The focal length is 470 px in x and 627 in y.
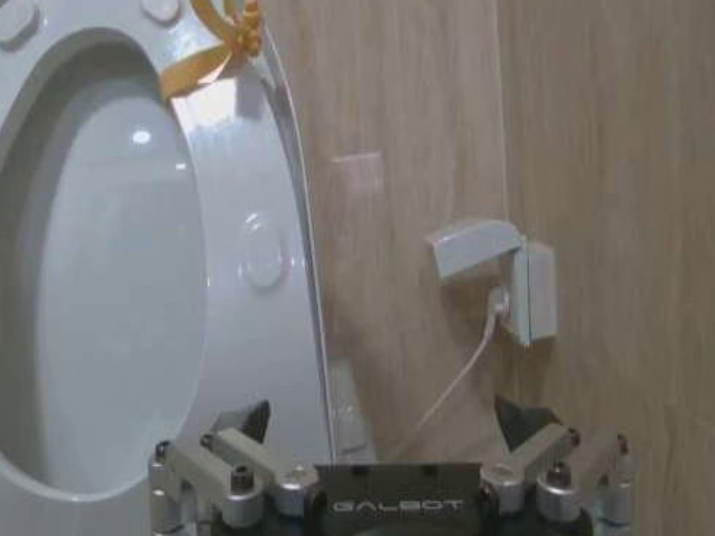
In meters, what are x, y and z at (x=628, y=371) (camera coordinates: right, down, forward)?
(0.268, 0.076, 0.453)

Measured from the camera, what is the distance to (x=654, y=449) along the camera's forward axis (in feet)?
1.381

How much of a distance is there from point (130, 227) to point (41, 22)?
15.8 centimetres

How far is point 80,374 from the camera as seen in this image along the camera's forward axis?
0.423m

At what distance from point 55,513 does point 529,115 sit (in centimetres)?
62.2

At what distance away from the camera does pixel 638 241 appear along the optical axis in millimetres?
422

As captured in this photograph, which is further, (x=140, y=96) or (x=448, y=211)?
(x=448, y=211)

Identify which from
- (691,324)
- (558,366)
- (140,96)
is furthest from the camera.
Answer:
(558,366)

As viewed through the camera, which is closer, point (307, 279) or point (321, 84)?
point (307, 279)

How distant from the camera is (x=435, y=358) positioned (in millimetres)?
719

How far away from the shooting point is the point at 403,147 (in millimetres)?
724

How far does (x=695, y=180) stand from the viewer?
1.151 feet

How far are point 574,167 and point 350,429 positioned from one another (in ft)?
1.117

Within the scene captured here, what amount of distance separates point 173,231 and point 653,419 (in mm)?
457

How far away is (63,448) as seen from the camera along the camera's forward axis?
0.418 meters

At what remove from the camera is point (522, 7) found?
0.643 m

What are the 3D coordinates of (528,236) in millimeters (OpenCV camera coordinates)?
(247, -34, 669)

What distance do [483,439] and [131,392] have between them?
0.507 meters

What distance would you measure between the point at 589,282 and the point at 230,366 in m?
0.391

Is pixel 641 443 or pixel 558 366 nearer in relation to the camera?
pixel 641 443

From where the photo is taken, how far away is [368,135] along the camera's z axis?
0.724 m

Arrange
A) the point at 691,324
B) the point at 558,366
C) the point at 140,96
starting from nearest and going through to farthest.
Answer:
the point at 691,324 < the point at 140,96 < the point at 558,366

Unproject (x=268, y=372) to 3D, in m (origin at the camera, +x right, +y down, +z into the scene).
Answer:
(-0.067, 0.060, 0.358)
